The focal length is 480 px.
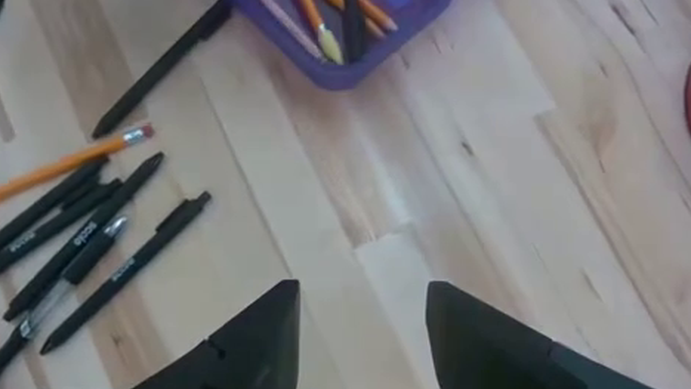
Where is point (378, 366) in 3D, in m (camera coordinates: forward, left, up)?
(0.303, -0.020, -0.110)

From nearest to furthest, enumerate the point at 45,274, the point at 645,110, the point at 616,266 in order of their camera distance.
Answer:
the point at 45,274 → the point at 616,266 → the point at 645,110

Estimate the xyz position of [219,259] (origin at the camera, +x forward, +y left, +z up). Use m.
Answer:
(0.313, 0.084, -0.043)

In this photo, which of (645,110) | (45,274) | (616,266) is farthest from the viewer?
(645,110)

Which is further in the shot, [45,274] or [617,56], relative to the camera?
[617,56]

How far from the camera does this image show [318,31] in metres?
0.343

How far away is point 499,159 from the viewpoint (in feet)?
1.115

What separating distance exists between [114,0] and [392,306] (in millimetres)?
299

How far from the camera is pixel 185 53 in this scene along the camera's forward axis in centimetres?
34.4

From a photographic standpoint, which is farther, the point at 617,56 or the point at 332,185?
the point at 617,56

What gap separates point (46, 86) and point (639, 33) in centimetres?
43.2

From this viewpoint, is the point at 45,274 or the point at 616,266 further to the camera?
the point at 616,266

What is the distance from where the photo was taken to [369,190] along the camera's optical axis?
0.329 metres

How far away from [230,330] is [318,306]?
0.239 meters

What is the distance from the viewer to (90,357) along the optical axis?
0.963 feet

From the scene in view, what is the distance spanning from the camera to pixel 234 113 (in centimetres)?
33.7

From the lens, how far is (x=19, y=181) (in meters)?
0.315

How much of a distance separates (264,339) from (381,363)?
9.79 inches

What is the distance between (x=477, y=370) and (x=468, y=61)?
0.310m

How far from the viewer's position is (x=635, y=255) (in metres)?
0.329

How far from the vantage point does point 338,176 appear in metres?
0.330

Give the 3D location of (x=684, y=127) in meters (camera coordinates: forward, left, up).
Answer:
(0.352, -0.238, 0.046)

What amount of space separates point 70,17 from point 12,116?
84 mm
